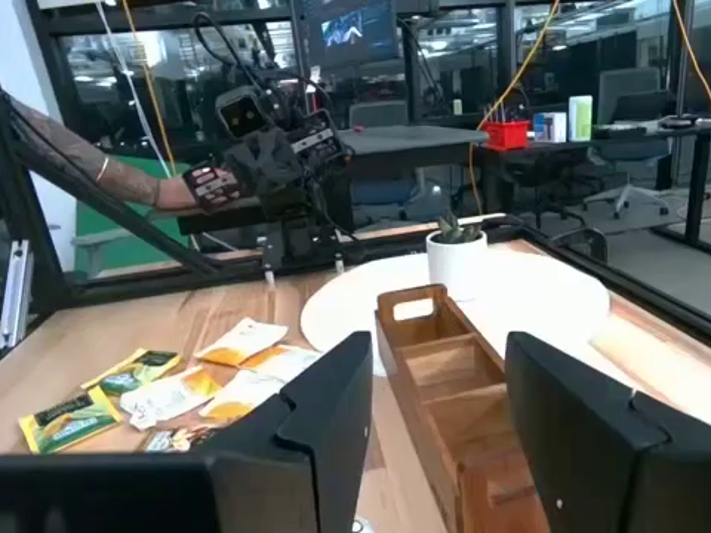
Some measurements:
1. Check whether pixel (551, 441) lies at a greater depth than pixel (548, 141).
no
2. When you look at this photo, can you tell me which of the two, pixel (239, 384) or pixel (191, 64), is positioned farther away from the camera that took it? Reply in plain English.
Of pixel (239, 384) and pixel (191, 64), the camera is farther from pixel (191, 64).
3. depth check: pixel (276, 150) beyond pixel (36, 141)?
no
